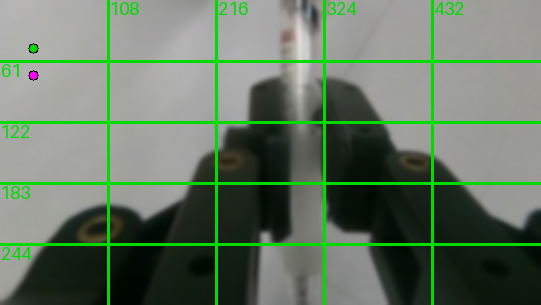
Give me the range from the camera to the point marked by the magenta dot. 0.19 metres
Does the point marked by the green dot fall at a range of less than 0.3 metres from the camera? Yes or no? yes
